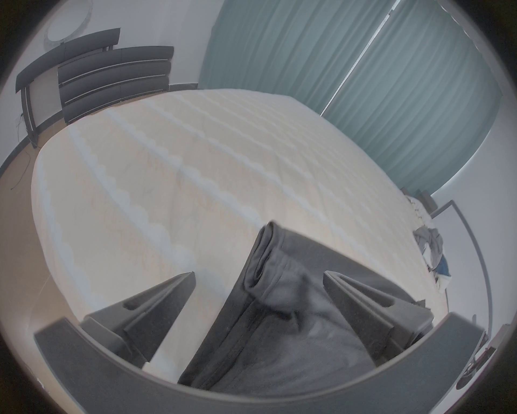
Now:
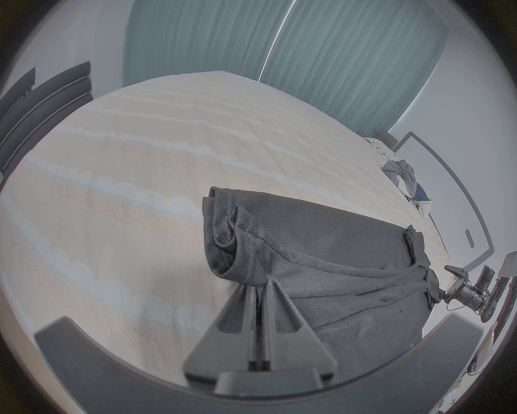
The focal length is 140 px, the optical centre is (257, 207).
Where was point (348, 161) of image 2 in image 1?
[383, 218]
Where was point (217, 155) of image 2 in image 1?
[281, 183]
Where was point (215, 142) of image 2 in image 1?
[281, 172]
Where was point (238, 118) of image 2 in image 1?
[301, 153]
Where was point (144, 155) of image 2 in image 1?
[227, 163]
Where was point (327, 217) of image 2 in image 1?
[349, 260]
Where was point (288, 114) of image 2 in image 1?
[342, 158]
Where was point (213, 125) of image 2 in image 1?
[281, 155]
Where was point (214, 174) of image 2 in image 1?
[277, 198]
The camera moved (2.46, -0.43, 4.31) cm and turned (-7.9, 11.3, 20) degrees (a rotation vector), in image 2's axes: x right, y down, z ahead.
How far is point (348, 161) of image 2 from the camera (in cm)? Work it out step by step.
Same point in image 1: (383, 218)
Lens distortion: too large to triangulate
Estimated depth: about 35.0 cm
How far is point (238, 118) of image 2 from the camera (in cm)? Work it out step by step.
Same point in image 1: (301, 153)
Lens distortion: too large to triangulate
Estimated depth: about 24.7 cm
